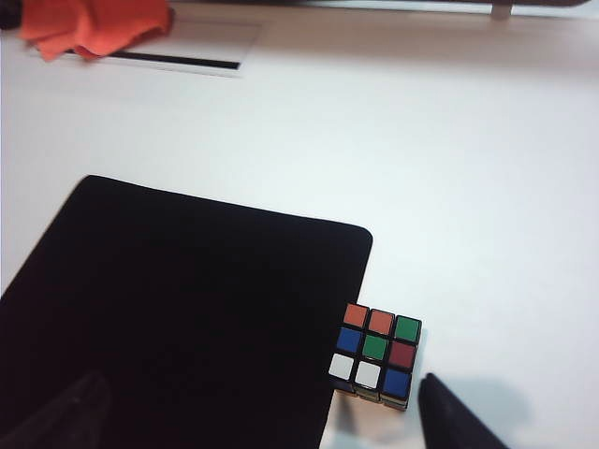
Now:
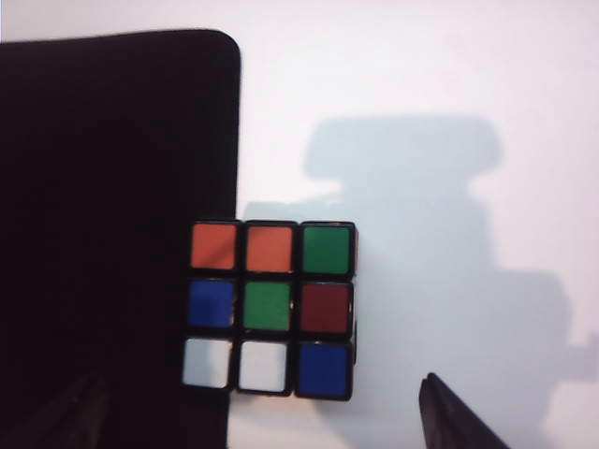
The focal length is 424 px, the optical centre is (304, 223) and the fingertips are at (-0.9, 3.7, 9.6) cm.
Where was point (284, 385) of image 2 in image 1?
[376, 386]
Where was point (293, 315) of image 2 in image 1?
[386, 354]
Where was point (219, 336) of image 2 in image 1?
[349, 356]
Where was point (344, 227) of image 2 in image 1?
[416, 321]
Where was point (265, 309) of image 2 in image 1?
[373, 348]
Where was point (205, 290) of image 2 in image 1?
[347, 334]
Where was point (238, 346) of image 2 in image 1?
[357, 362]
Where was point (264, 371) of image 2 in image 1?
[367, 377]
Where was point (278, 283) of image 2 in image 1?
[382, 339]
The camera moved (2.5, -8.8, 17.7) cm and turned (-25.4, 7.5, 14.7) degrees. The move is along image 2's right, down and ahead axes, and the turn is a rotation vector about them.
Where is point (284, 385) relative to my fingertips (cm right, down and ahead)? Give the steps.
In image 1: (376, 386)
Lens distortion: small
Without the rotation = (376, 386) rotated by (25.4, -7.5, -14.7) degrees = (330, 177)
Shift in y = 177 - 385 = -208 px
Pixels from centre = 177 - 223 = -46 px
Depth = (focal length * move down - pixels from centre * move ahead) / shift = (424 * (-8.8) - (-46) * 17.7) / (-208) = (-3731.2 - (-814.2)) / (-208) = -2917 / (-208) = 14.0 cm
Right of the camera = (x - centre x) * depth / focal length = (284 - 304) * 14.0 / 424 = -0.7 cm
Down from the camera = (y - centre y) * depth / focal length = (385 - 223) * 14.0 / 424 = 5.3 cm
From the fingertips = (right, down, depth) - fingertips = (-0.7, 5.3, 14.0) - (-0.9, 3.7, 9.6) = (0.2, 1.6, 4.4) cm
Between the fingers? no
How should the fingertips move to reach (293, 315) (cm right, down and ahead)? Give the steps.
In image 1: (386, 354)
Lens distortion: small
Without the rotation = (386, 354) rotated by (25.4, -7.5, -14.7) degrees = (333, 146)
Shift in y = 146 - 315 = -169 px
Pixels from centre = 146 - 223 = -77 px
Depth = (focal length * move down - pixels from centre * move ahead) / shift = (424 * (-8.8) - (-77) * 17.7) / (-169) = (-3731.2 - (-1362.9)) / (-169) = -2368.3 / (-169) = 14.0 cm
Right of the camera = (x - centre x) * depth / focal length = (293 - 304) * 14.0 / 424 = -0.4 cm
Down from the camera = (y - centre y) * depth / focal length = (315 - 223) * 14.0 / 424 = 3.0 cm
From the fingertips = (right, down, depth) - fingertips = (-0.4, 3.0, 14.0) - (-0.9, 3.7, 9.6) = (0.5, -0.7, 4.4) cm
Between the fingers? no
